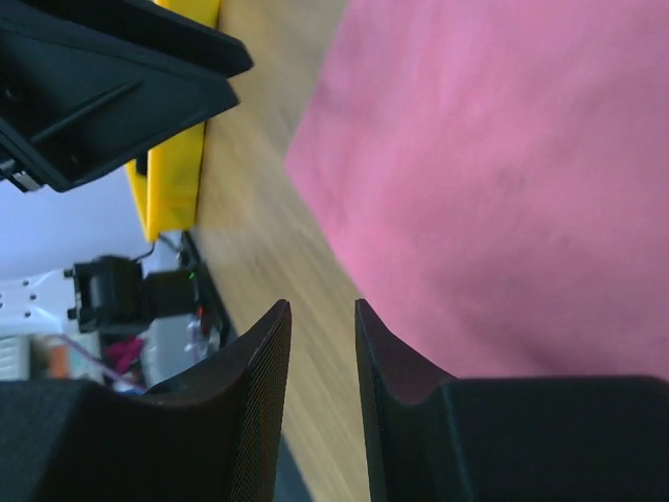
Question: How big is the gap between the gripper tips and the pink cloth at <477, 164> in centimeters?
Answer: 8.6

